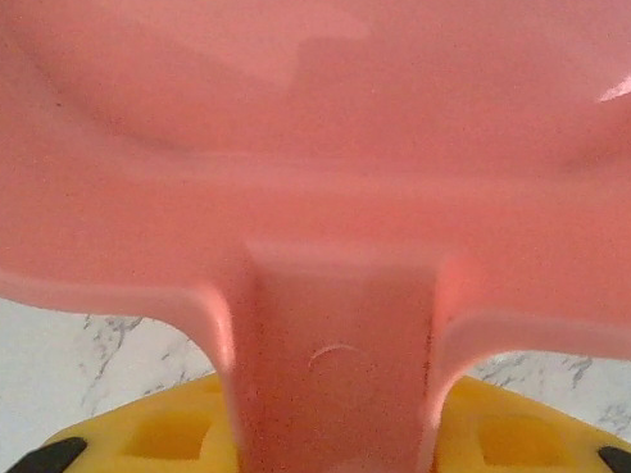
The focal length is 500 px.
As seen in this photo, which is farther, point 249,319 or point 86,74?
point 86,74

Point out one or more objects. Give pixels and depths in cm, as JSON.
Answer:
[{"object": "pink dustpan", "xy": [340, 122], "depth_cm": 8.3}]

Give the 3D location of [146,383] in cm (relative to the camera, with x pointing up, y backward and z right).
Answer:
(-4.2, -14.4, -4.8)

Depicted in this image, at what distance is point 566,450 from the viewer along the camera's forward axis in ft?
0.20

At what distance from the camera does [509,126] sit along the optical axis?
0.257 ft

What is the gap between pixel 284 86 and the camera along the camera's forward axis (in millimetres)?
83

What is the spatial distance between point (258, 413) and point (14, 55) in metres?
0.07

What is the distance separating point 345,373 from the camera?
0.06 m

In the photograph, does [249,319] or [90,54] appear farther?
[90,54]

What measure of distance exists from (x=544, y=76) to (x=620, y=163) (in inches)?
0.70

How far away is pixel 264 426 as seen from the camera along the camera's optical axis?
68mm

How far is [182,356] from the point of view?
13.8 cm

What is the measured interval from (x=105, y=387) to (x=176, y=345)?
30 mm

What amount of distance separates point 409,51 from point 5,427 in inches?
6.59

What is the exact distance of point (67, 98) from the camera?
8.7 centimetres

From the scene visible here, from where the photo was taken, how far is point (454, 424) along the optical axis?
0.07 m

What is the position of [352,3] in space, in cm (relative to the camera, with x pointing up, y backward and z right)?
(3.5, -7.5, 0.6)

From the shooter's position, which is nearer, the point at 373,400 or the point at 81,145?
the point at 373,400
